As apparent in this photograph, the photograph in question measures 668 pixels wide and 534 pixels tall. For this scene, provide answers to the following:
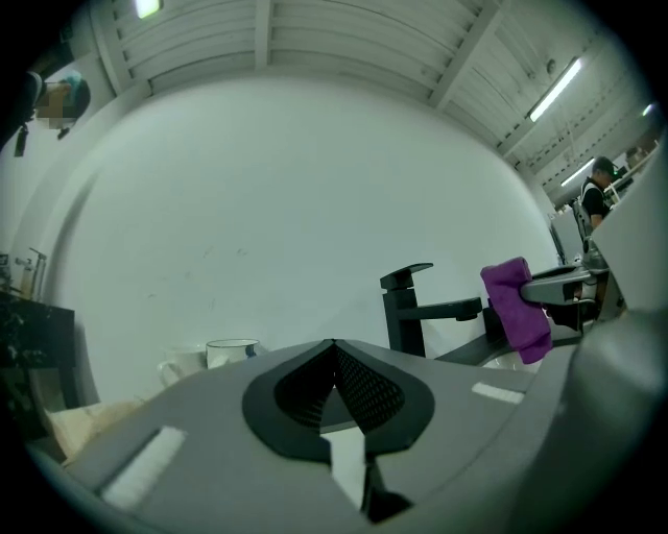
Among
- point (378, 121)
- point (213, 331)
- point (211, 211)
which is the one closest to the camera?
point (213, 331)

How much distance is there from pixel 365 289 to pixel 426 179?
459 mm

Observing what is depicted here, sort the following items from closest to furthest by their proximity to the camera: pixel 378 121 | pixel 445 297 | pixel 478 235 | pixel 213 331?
pixel 213 331, pixel 445 297, pixel 478 235, pixel 378 121

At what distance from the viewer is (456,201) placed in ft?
1.538

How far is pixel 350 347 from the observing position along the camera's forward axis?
0.097 metres

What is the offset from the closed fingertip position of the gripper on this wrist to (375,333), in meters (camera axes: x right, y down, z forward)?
(0.068, 0.074, 0.166)

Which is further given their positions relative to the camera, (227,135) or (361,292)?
(227,135)

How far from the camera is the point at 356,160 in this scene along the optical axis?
0.413 m

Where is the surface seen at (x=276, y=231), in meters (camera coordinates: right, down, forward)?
(-0.116, -0.068, 0.297)

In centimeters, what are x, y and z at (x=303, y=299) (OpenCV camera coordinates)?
(-5.5, 6.1, 26.9)

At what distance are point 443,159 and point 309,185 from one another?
0.674 metres

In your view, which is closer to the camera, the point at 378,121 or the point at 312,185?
the point at 312,185

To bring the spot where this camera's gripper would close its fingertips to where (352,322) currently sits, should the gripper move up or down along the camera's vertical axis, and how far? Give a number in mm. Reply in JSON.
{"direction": "down", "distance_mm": 51}

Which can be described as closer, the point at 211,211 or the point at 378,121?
the point at 211,211

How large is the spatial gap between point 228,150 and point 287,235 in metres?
0.339

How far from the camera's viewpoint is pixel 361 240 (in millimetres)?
330

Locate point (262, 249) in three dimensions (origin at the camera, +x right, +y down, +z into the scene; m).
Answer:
(-0.136, -0.029, 0.280)

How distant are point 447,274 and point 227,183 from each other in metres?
0.590

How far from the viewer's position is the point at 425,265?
19.5 cm

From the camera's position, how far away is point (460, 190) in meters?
0.507

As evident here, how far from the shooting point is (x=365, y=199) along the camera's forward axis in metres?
0.369

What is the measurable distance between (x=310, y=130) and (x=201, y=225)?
0.441 meters

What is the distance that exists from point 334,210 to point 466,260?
0.409 metres

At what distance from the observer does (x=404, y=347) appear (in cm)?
21.2

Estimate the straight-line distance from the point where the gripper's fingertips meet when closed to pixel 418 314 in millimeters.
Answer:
130

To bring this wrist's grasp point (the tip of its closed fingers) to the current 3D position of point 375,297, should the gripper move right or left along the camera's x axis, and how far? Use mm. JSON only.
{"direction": "right", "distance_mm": 71}

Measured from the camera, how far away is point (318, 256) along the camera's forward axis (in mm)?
300
